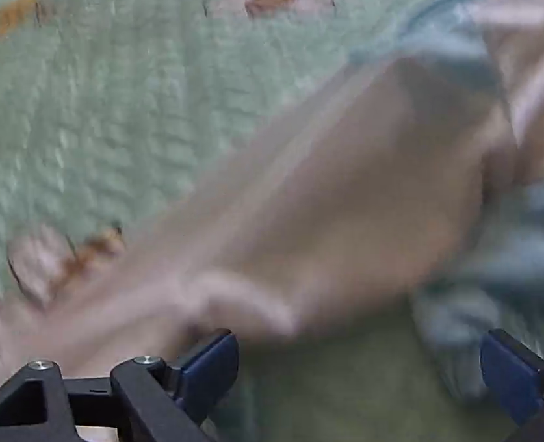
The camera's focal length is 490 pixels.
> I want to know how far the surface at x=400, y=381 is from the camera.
17.0 centimeters.
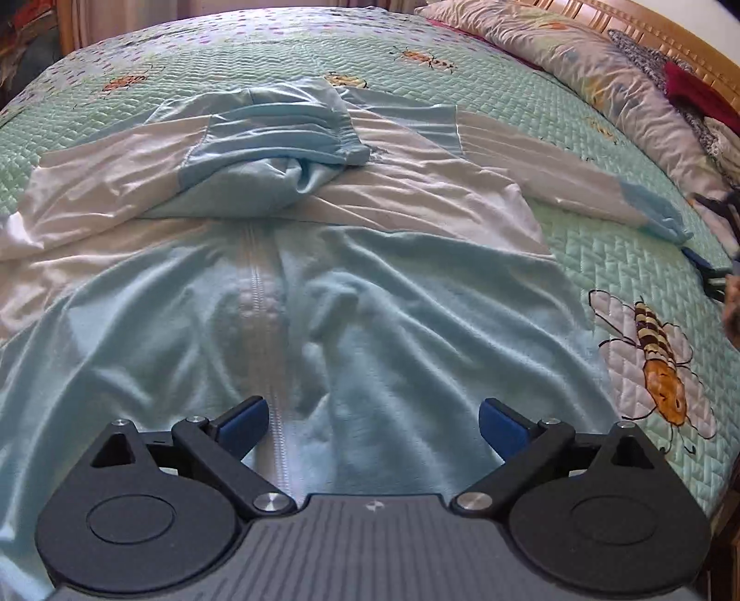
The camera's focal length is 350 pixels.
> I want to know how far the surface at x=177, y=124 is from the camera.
26.9 centimeters.
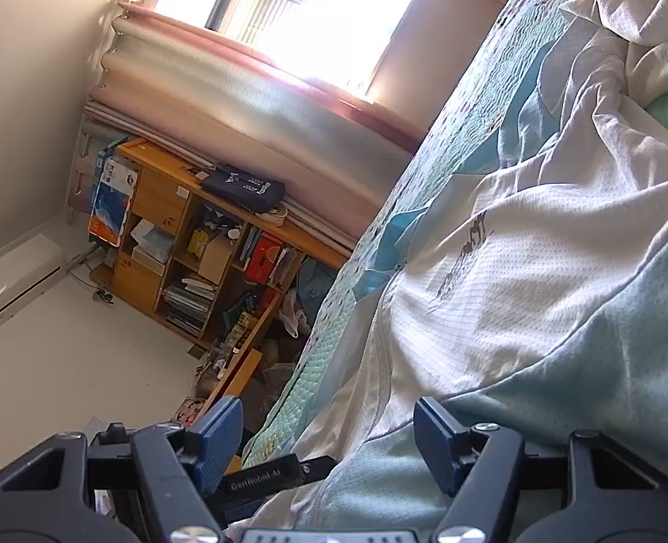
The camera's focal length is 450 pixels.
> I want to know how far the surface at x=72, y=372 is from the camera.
215.9 centimeters.
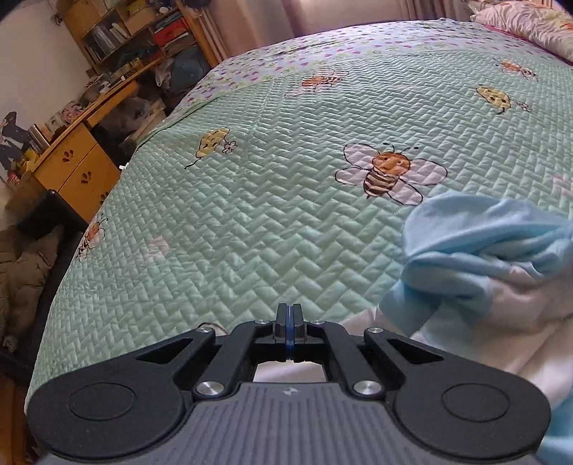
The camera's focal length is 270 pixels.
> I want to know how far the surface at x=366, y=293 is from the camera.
22.4 centimeters.
